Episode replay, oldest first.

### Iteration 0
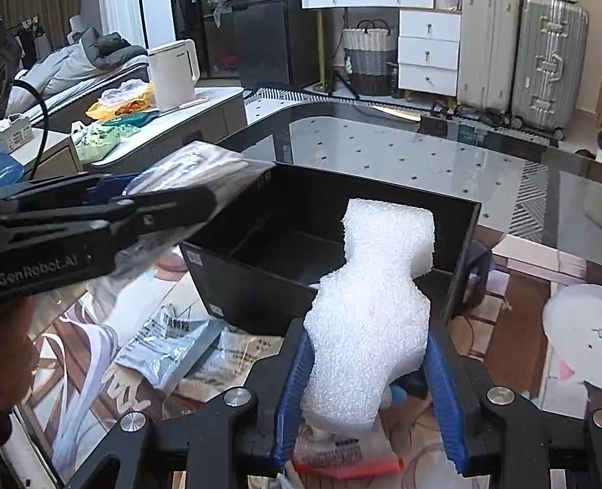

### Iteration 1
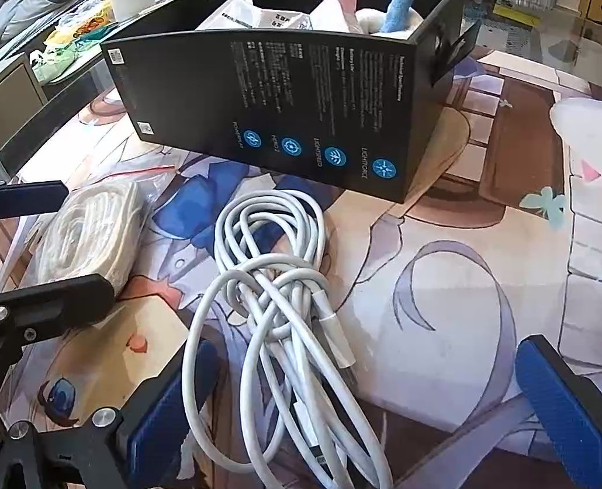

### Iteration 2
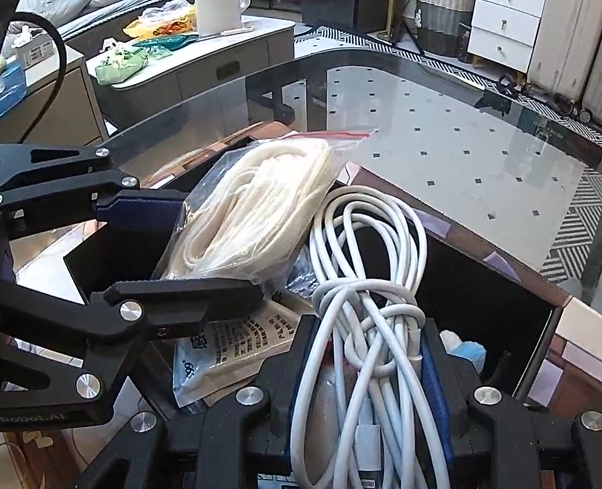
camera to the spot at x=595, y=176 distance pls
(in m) Roughly 0.292 m from the viewpoint.
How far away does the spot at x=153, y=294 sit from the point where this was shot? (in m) The spot at x=153, y=294 sits about 0.107 m away.
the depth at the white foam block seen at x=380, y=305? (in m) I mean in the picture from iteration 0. Approximately 0.113 m.
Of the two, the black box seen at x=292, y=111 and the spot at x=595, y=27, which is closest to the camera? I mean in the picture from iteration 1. It's the black box seen at x=292, y=111.
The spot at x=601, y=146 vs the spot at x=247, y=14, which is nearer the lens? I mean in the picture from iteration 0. the spot at x=601, y=146
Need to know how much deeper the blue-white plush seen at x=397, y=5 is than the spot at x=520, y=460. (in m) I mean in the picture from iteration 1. The blue-white plush seen at x=397, y=5 sits 0.061 m further back.
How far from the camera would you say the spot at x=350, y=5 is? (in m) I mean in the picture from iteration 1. Depth: 0.135 m.
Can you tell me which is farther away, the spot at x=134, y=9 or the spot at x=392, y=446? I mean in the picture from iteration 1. The spot at x=134, y=9 is the farther one.
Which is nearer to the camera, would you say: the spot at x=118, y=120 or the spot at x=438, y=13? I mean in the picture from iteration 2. The spot at x=118, y=120 is closer.
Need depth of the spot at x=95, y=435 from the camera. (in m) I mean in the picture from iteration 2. Close to 0.153 m.
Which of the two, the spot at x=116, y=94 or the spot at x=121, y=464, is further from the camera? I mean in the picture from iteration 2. the spot at x=116, y=94
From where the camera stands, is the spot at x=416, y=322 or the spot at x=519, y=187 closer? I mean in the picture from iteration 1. The spot at x=416, y=322 sits closer.
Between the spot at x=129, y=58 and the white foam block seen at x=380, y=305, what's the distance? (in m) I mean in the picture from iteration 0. Roughly 2.141 m.
